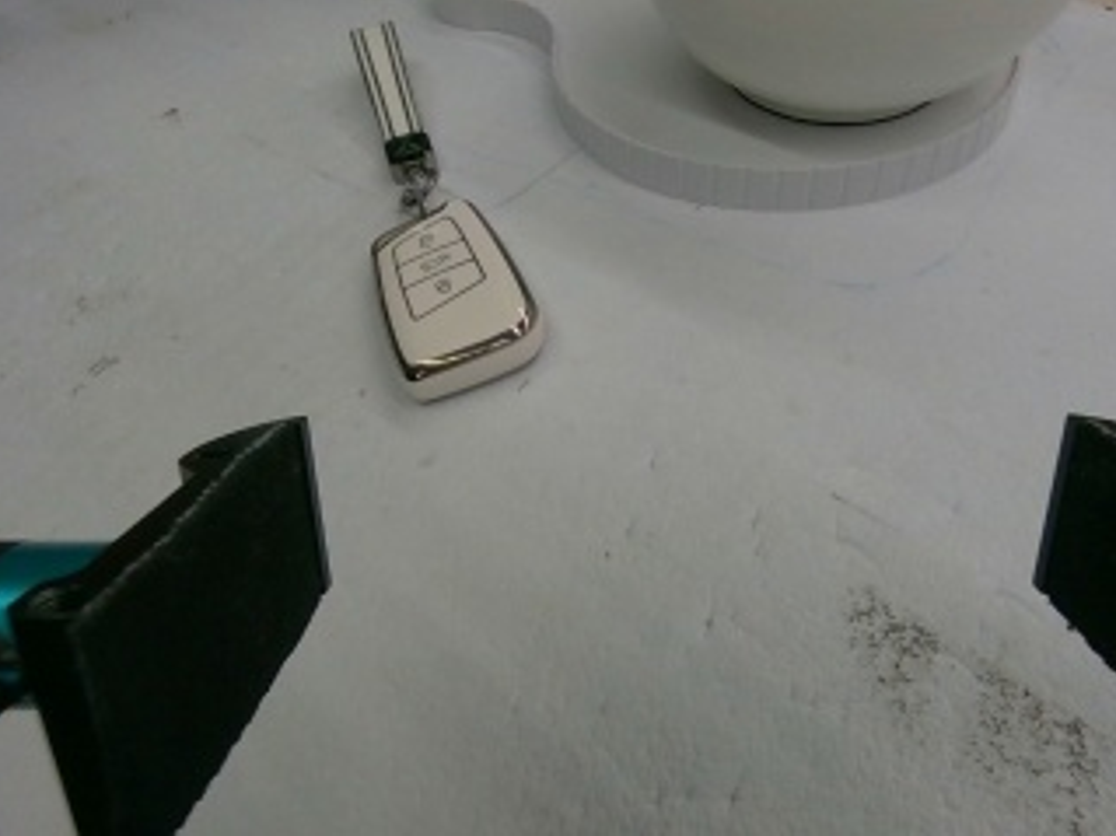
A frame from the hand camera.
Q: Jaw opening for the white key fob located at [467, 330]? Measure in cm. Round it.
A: To grasp the white key fob located at [467, 330], the gripper must open about 4 cm.
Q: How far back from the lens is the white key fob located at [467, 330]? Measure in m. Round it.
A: From where the picture was taken, the white key fob located at [467, 330] is about 0.20 m away.
